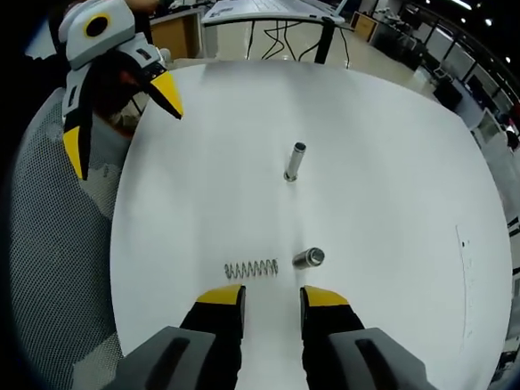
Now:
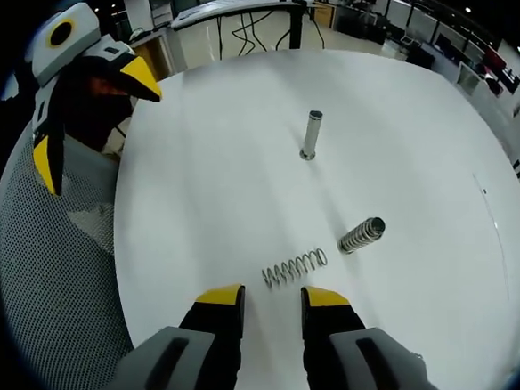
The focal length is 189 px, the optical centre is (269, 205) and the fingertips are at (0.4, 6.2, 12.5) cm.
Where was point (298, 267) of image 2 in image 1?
[254, 269]
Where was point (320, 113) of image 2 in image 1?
[304, 146]
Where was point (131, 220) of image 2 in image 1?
[135, 196]
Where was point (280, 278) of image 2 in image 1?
[237, 274]
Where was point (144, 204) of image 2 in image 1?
[148, 188]
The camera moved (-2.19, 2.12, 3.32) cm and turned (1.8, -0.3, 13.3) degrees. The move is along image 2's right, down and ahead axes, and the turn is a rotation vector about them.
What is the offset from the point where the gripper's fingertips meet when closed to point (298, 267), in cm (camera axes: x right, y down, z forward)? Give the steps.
In image 1: (254, 269)
Lens distortion: too large to triangulate
Estimated depth ≈ 14.9 cm
Right of the camera ≈ 2.4 cm
Down from the camera ≈ 5.1 cm
Offset = (right, down, depth) - fingertips = (2.4, 5.1, 14.9) - (0.4, 6.2, 12.5) = (2.0, -1.1, 2.4) cm
Would closing now pinch that exact spot? no
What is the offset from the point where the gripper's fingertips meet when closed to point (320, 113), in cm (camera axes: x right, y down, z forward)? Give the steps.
In image 1: (304, 146)
Lens distortion: too large to triangulate
Estimated depth ≈ 14.4 cm
Right of the camera ≈ 4.3 cm
Down from the camera ≈ -7.9 cm
Offset = (right, down, depth) - fingertips = (4.3, -7.9, 14.4) - (0.4, 6.2, 12.5) = (3.9, -14.1, 1.9) cm
Would closing now pinch that exact spot? no
